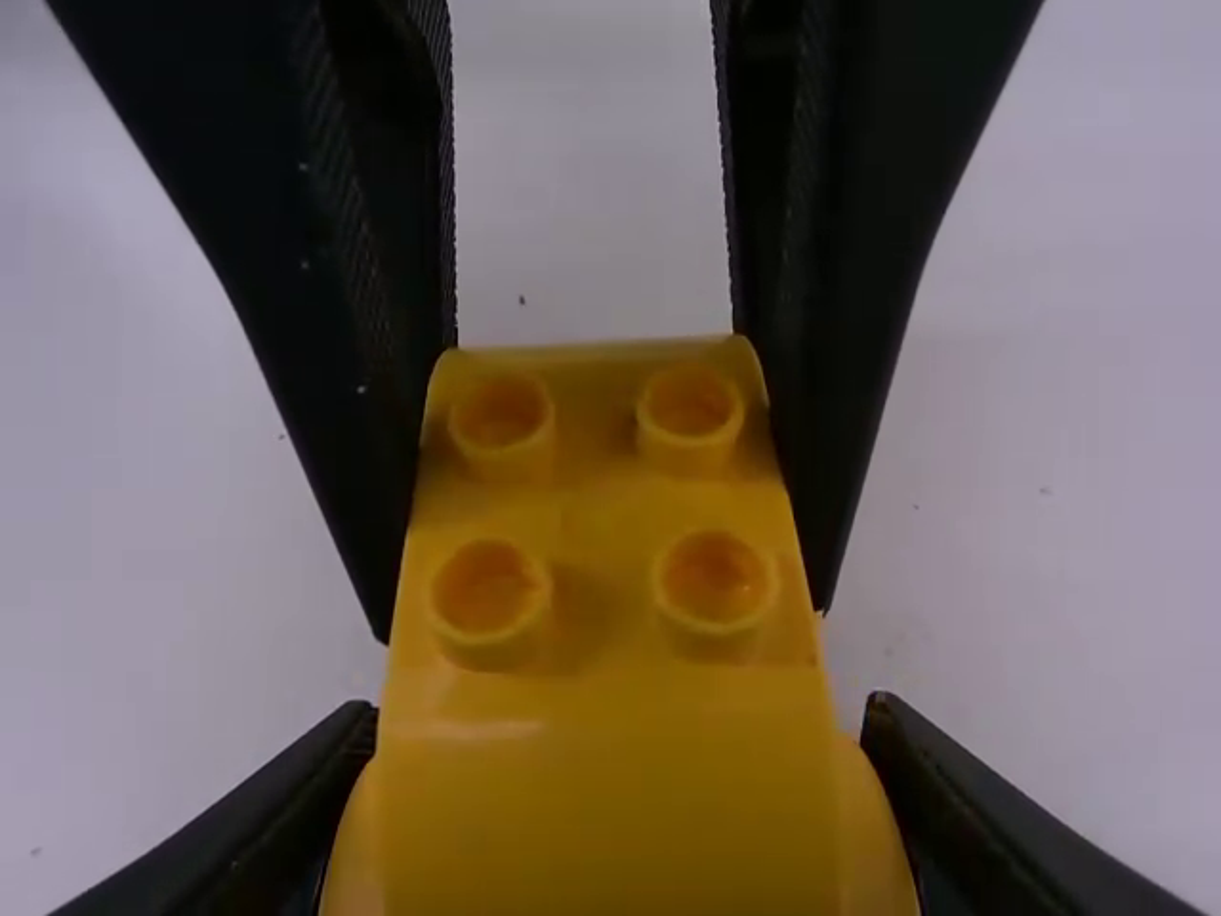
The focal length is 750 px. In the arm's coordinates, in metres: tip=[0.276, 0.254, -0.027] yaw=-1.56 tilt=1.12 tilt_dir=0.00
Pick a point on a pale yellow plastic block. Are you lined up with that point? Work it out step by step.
Pale yellow plastic block: at (607, 739)
Where the gripper would land if lowered straight down: (618, 741)
Gap right in the picture ~ -0.001 m
Gap up in the picture ~ -0.013 m
Picture right, in the arm's axes = (cos(yaw), sin(yaw)) = (cos(-1.56), sin(-1.56)) = (0.011, -1.000)
Picture up, in the arm's axes = (-sin(yaw), cos(yaw)) = (1.000, 0.011)
Move = gap right * picture right + gap up * picture up = -0.001 * (0.011, -1.000) + (-0.013) * (1.000, 0.011) = (-0.013, 0.001) m
New position = tip + move = (0.276, 0.254) + (-0.013, 0.001) = (0.263, 0.255) m
Length of the move = sqrt((-0.013)**2 + 0.001**2) = 0.013 m
Lined up (within 0.02 m)? 0.013 < 0.02, so yes
